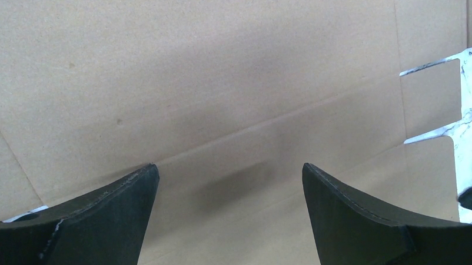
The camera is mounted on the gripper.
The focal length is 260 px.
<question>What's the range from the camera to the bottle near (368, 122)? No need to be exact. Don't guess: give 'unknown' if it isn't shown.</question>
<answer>unknown</answer>
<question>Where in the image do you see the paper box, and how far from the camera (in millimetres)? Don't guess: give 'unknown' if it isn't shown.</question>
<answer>(225, 70), 155 millimeters</answer>
